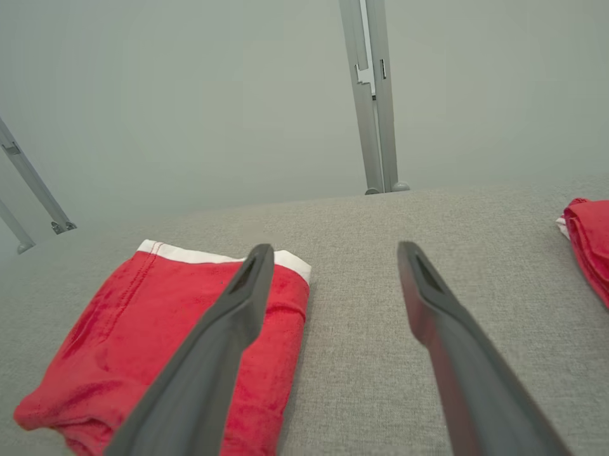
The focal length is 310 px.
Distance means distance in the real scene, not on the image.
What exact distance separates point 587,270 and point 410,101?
48.8 centimetres

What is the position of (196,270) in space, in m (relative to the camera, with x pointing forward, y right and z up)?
(0.271, -0.090, -0.036)

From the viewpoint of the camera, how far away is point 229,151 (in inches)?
30.25

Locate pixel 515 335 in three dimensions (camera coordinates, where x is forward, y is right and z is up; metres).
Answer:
(0.199, 0.141, -0.073)

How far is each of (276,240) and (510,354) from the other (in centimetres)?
24.8

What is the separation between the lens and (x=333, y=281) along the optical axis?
0.927ft

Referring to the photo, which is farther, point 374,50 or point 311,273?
point 374,50

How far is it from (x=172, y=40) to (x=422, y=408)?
2.536 ft

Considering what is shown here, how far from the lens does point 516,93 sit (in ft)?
1.82

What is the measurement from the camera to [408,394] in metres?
0.19

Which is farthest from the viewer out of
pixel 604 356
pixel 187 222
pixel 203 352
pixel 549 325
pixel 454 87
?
pixel 454 87

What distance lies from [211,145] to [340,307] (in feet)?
2.08

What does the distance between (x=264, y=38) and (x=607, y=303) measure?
0.66 m

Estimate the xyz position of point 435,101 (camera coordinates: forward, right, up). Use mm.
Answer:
(601, 260, 250)

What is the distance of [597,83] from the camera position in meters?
0.51

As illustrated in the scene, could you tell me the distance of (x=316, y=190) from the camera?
767 mm

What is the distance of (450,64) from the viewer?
562 mm

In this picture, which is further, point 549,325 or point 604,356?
point 549,325

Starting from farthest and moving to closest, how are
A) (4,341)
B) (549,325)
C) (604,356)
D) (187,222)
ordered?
(187,222), (4,341), (549,325), (604,356)

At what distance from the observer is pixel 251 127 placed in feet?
2.37

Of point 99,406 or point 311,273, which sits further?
point 311,273

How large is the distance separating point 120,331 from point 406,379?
0.671 ft

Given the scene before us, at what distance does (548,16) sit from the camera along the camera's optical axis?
0.48m
